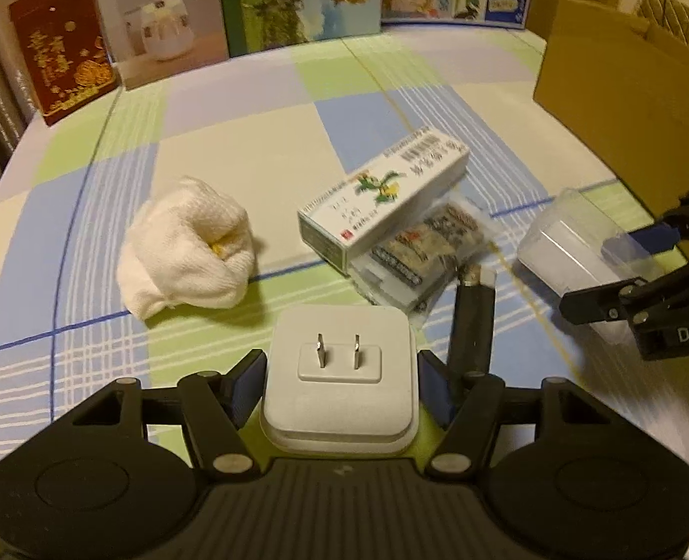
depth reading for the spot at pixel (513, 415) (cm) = 8.9
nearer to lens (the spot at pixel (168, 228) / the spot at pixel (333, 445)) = spot at pixel (333, 445)
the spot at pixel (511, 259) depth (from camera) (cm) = 21.9
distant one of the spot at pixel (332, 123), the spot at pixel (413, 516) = spot at pixel (332, 123)
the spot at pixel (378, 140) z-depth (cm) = 28.3
